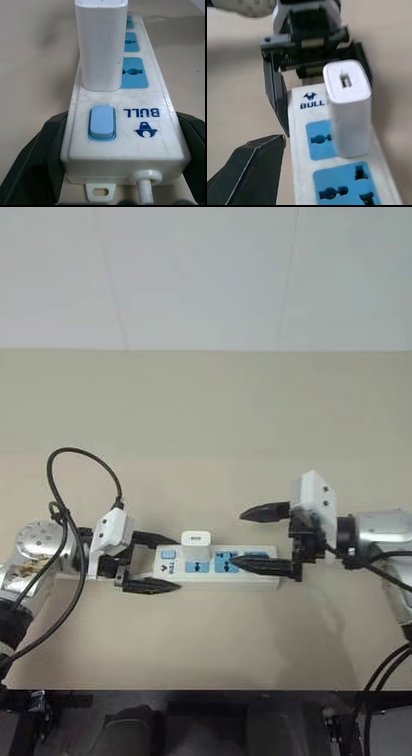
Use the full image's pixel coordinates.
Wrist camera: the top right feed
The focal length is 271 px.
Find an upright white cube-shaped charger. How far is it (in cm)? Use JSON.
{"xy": [348, 107], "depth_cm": 15.5}
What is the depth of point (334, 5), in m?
0.254
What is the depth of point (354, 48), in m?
0.246
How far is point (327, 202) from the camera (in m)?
0.158
